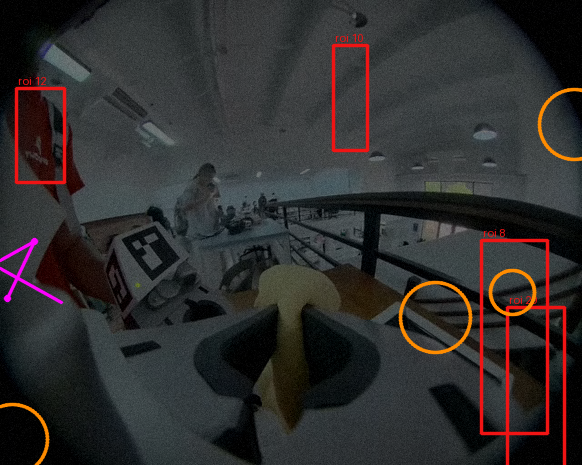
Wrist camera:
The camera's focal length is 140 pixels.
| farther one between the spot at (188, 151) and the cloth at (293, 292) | the spot at (188, 151) |
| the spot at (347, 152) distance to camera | 4489 mm |
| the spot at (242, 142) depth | 3814 mm |
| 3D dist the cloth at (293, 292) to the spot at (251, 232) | 1271 mm |
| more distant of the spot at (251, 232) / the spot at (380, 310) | the spot at (251, 232) |
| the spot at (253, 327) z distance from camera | 72 mm |
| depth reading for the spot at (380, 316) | 191 mm |
